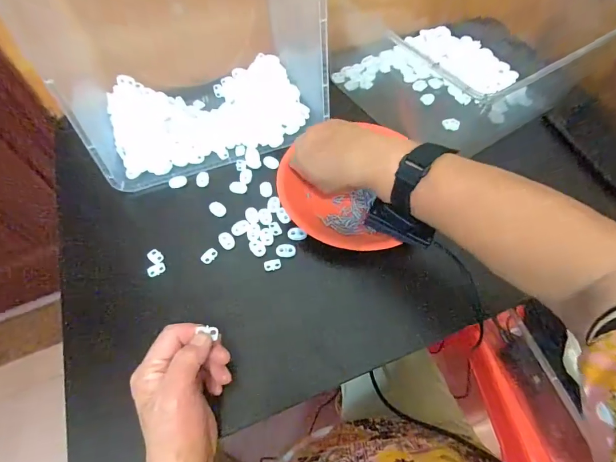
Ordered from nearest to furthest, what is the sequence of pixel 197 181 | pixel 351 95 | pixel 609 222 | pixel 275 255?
pixel 609 222 → pixel 275 255 → pixel 197 181 → pixel 351 95

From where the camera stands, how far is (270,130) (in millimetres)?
491

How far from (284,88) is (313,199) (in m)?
0.204

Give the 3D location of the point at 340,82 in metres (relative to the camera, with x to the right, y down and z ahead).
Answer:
(0.051, -0.236, 0.553)

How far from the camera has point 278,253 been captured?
0.403 metres

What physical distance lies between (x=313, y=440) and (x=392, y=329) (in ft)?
0.520

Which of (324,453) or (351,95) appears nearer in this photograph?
(324,453)

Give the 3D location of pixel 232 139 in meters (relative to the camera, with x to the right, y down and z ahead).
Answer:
(-0.105, -0.127, 0.484)

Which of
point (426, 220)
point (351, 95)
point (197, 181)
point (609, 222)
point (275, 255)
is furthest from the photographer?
point (351, 95)

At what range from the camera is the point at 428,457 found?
0.877 ft

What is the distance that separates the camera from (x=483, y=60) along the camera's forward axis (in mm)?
574

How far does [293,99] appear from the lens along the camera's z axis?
520 millimetres

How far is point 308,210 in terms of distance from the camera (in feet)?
1.380

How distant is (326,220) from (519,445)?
515mm

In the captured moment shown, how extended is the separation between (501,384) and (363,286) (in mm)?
406

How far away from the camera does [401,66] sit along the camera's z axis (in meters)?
0.573

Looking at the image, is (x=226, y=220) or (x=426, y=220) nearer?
(x=426, y=220)

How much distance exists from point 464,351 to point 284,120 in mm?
536

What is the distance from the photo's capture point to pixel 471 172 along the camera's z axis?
30.6 centimetres

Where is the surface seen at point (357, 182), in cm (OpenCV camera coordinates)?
(5.0, -5.0, 35.5)

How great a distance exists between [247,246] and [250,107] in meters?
0.233

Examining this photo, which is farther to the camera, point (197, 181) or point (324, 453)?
point (197, 181)

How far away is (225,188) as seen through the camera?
1.495 ft
